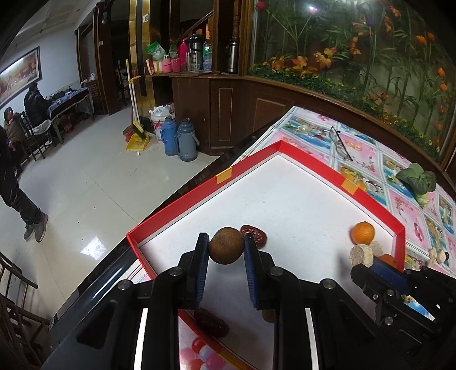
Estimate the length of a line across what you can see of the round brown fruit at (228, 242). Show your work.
Real size ≈ 2.5 cm
Edges: (218, 263), (235, 229)
Apparent size = sqrt((235 - 218)^2 + (263 - 229)^2) = 38 px
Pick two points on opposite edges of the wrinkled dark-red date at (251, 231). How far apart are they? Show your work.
Real size ≈ 2.7 cm
Edges: (244, 224), (265, 244)
Apparent size = sqrt((265 - 244)^2 + (244 - 224)^2) = 29 px
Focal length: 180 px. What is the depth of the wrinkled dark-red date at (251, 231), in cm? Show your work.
Distance from the camera = focal length * real size / apparent size = 180 * 2.7 / 29 = 16.8 cm
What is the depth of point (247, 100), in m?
1.186
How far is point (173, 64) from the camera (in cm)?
119.5
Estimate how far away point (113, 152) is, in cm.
162.3
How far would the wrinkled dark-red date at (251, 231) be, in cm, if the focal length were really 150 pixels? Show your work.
Distance from the camera = focal length * real size / apparent size = 150 * 2.7 / 29 = 14.0 cm
